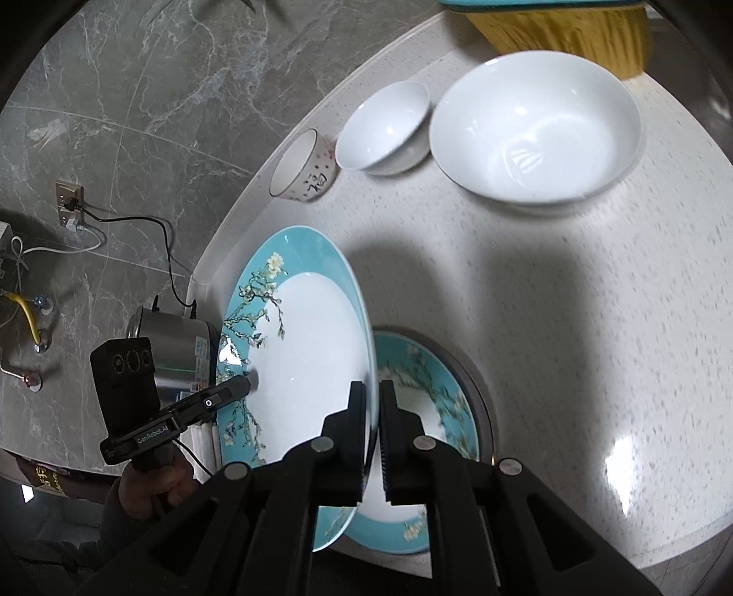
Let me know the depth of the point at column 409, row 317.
0.244 metres
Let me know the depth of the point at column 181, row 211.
0.505 metres
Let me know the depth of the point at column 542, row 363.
0.160 metres
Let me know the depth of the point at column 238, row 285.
0.227 metres
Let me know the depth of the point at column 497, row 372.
0.181 metres
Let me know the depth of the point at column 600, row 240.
0.139 metres
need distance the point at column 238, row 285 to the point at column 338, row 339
0.119 metres
